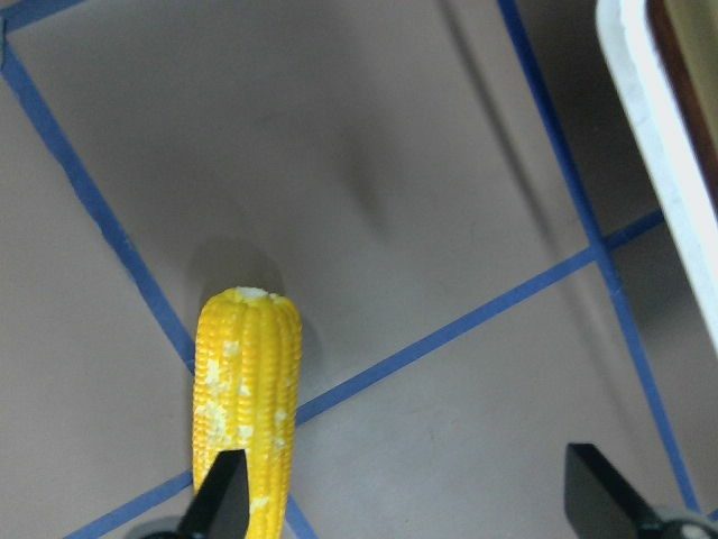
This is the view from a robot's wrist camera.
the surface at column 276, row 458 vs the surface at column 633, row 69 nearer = the surface at column 633, row 69
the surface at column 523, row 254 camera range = 326 mm
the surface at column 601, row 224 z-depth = 333 mm
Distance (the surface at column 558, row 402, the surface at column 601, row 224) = 121 mm
